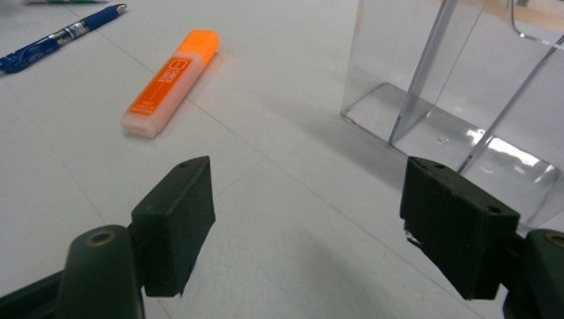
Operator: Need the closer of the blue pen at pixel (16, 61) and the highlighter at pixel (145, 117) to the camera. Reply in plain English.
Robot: Between the highlighter at pixel (145, 117) and the blue pen at pixel (16, 61), the nearer to the camera turns out to be the highlighter.
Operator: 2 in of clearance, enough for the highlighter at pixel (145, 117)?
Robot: Yes.
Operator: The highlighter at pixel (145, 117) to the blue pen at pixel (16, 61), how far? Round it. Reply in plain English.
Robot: The distance from the highlighter at pixel (145, 117) to the blue pen at pixel (16, 61) is 16 cm.
